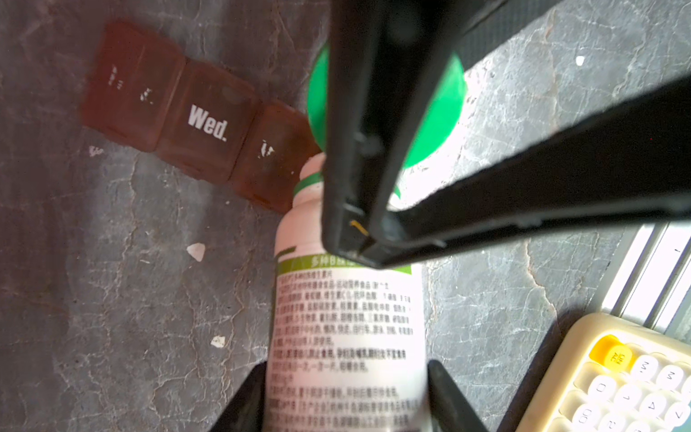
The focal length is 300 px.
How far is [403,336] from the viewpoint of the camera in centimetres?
8.1

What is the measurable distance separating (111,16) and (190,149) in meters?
0.06

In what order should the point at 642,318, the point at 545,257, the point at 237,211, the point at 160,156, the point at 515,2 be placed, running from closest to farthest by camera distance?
the point at 515,2
the point at 160,156
the point at 237,211
the point at 545,257
the point at 642,318

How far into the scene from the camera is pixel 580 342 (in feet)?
0.60

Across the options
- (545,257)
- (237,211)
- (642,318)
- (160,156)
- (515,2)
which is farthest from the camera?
(642,318)

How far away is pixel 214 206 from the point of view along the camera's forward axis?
148 mm

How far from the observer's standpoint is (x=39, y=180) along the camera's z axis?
0.441ft

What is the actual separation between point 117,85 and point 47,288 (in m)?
0.10

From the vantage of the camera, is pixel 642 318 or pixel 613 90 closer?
pixel 613 90

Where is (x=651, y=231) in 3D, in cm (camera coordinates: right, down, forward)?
(19.0, 0.9, 19.0)

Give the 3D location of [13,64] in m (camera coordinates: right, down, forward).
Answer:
(-0.136, -0.058, 0.123)

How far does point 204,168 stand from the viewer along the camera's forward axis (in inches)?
4.79

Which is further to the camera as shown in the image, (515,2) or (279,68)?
(279,68)

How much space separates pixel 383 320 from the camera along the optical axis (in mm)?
80

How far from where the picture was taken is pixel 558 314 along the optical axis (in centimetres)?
19.4

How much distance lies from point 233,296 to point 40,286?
8.7 centimetres

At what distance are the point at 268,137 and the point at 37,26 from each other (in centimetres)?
10.2

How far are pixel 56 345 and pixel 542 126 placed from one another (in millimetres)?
270

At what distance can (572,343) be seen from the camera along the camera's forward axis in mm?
185

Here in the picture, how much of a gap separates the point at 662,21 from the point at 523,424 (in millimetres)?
230

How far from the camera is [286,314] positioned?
0.08 metres

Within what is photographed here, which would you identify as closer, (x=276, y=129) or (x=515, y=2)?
(x=515, y=2)

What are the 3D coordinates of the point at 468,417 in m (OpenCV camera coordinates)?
(0.029, 0.044, 0.072)
